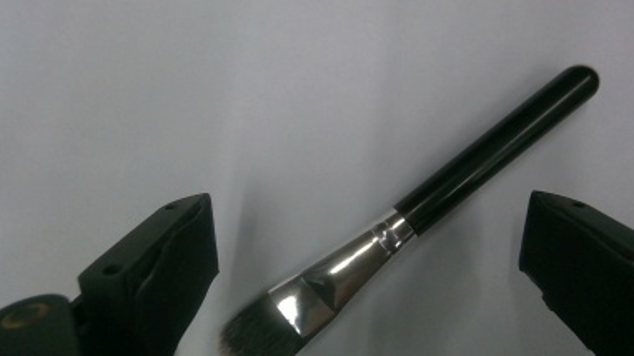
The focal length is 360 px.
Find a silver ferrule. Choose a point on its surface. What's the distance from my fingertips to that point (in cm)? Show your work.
Where the fingertips would meet: pixel (364, 210), depth ≈ 11.4 cm
Silver ferrule: pixel (312, 296), depth ≈ 10.6 cm
Forward = object depth - fingertip depth = 10.6 - 11.4 = -0.8 cm
Right of the fingertips ≈ -1.6 cm
Down from the fingertips ≈ 2.5 cm
Straight-line distance = √(forward² + right² + down²) = √((-0.8)² + (-1.6)² + 2.5²) = 3.1 cm
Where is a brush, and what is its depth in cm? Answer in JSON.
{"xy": [277, 323], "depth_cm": 10.6}
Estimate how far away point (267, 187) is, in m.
0.117
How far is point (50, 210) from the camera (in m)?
0.118
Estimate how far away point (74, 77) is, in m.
0.123
